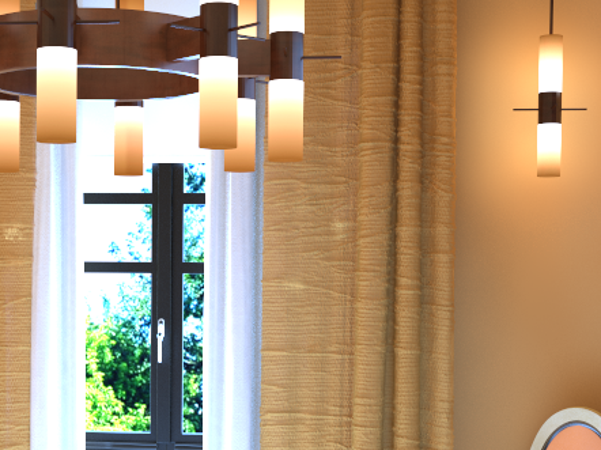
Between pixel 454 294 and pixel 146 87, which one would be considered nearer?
pixel 146 87

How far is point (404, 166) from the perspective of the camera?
15.5 ft

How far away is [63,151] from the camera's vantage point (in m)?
4.90

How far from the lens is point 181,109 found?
5.20 metres

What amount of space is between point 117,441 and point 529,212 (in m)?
1.99

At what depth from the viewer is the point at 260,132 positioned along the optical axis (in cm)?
491

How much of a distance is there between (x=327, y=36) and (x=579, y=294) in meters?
1.44

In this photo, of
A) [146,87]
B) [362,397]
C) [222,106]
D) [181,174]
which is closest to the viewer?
[222,106]

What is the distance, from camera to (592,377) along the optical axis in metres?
4.91

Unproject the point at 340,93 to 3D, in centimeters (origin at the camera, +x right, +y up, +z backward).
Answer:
(15, 52, -482)

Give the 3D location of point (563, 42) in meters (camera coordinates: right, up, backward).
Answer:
(1.04, 0.72, -4.96)

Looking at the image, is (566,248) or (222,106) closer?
(222,106)

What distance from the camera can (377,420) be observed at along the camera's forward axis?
4.70 metres

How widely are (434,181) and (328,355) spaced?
0.80 m

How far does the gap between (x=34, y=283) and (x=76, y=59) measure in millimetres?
2203

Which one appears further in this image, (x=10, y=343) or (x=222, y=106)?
(x=10, y=343)

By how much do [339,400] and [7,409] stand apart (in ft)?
4.43

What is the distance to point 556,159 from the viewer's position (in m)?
4.70

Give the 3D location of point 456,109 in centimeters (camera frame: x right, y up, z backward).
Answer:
(62, 46, -496)

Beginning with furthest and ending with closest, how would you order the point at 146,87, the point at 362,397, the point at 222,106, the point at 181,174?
1. the point at 181,174
2. the point at 362,397
3. the point at 146,87
4. the point at 222,106

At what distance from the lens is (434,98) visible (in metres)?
4.79

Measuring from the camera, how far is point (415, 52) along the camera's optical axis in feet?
15.6

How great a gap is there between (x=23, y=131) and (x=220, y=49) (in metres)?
2.34
